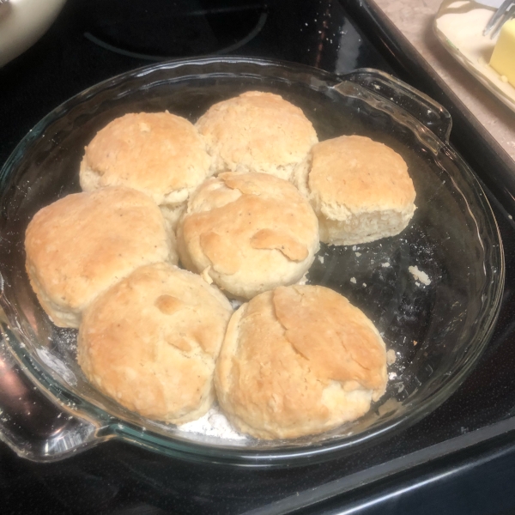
Of the glass dish handle at 405,99 and the biscuit at 299,363, the one in front from the camera's view is the biscuit.
The real-world distance between the glass dish handle at 405,99 and the biscuit at 299,363 is approximately 0.206 m.
Side to side, the width of the biscuit at 299,363 is about 0.076 m.
